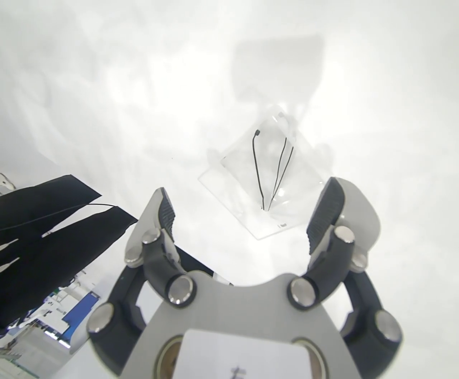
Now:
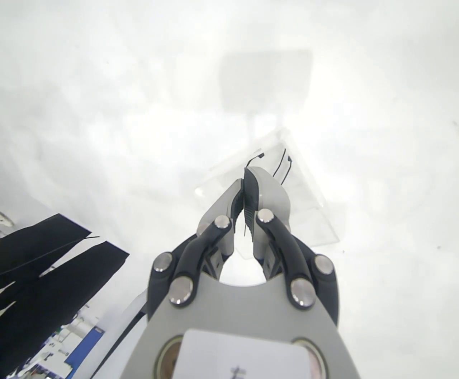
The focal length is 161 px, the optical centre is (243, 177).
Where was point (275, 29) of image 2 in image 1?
out of view
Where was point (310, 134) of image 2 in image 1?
[366, 90]
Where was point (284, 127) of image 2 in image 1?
[335, 80]
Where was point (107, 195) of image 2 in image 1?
[119, 153]
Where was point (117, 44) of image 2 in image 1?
out of view
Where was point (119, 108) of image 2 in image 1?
[143, 47]
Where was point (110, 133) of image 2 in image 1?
[130, 78]
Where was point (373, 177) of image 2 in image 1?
[426, 147]
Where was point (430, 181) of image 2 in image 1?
out of view
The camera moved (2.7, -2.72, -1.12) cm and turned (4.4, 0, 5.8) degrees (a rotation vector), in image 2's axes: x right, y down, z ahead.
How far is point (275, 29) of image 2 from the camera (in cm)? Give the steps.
Same point in image 1: out of view, so can't triangulate
Depth ≈ 10.8 cm
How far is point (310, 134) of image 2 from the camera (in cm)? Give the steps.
Same point in image 1: (366, 90)
Lens distortion: small
Corrected for the turn = (366, 90) rotated by (-4.4, 0, -5.8) degrees = (353, 94)
Disparity in x = 353 - 310 = 43 px
Pixels from centre = 353 - 243 = 110 px
Depth = (focal length · move right - pixels from centre · move ahead) / disparity = (161 · 2.7 - 110 · (-1.12)) / 43 = (434.7 - (-123.2)) / 43 = 557.9 / 43 = 13.0 cm
